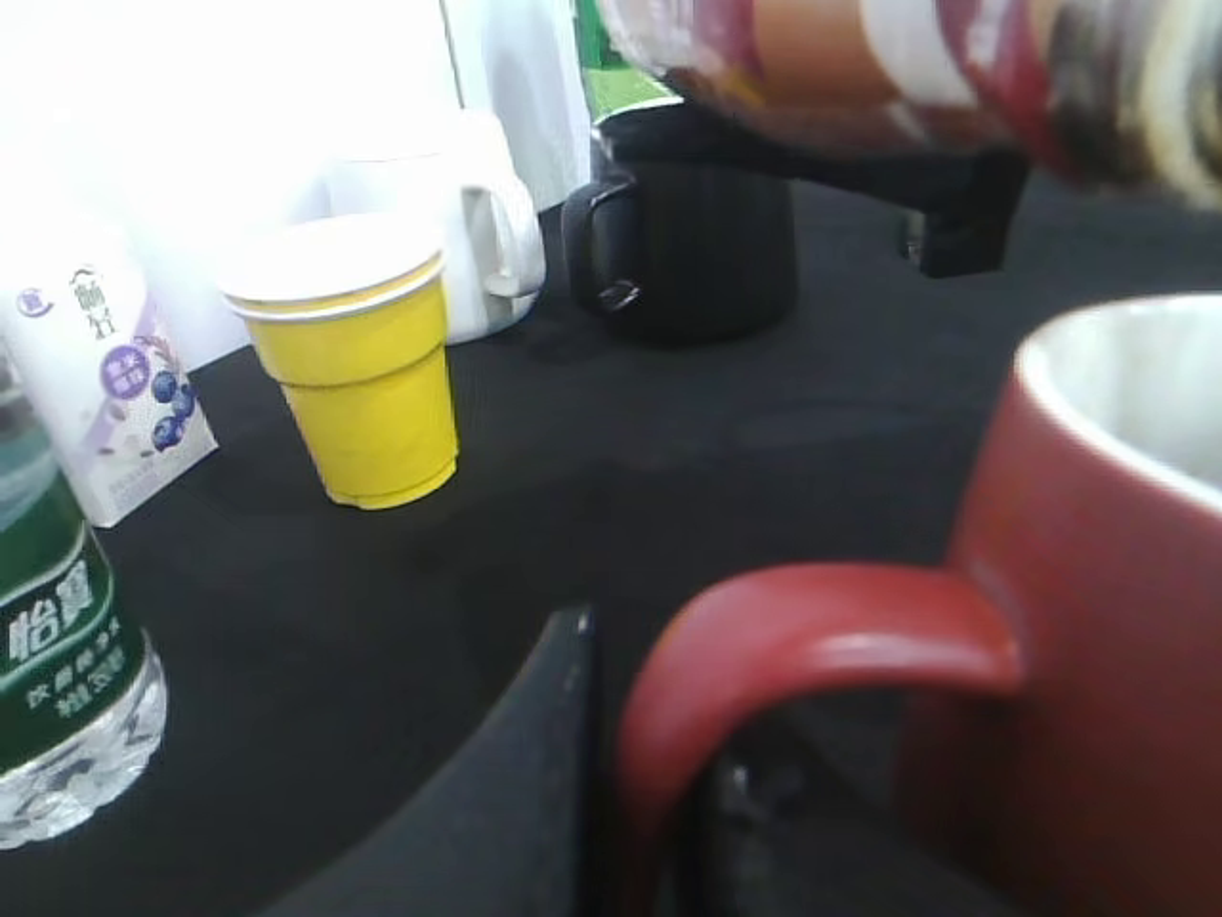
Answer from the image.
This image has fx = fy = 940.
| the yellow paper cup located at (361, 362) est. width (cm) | 6 |
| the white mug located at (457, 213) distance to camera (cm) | 41 |
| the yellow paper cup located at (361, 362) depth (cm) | 29 |
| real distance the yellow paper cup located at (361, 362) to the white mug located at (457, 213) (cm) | 14 |
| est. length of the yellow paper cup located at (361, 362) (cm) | 10 |
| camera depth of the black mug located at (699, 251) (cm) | 38 |
